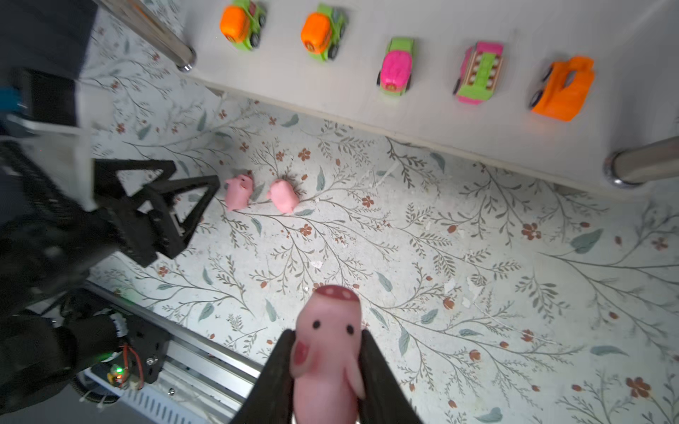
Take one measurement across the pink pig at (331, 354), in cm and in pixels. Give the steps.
True size ≈ 2.2 cm
Opposite edges: (291, 356), (358, 353)
Size in the image = √((358 - 291)² + (356 - 353)²) = 67 px
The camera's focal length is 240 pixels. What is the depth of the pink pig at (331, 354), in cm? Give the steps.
Depth = focal length × true size / size in the image = 240 × 2.2 / 67 = 7.9 cm
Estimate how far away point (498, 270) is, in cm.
26.4
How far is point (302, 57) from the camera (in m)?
0.264
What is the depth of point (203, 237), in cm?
35.1
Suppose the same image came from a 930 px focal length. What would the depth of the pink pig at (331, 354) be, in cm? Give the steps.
Depth = focal length × true size / size in the image = 930 × 2.2 / 67 = 30.5 cm
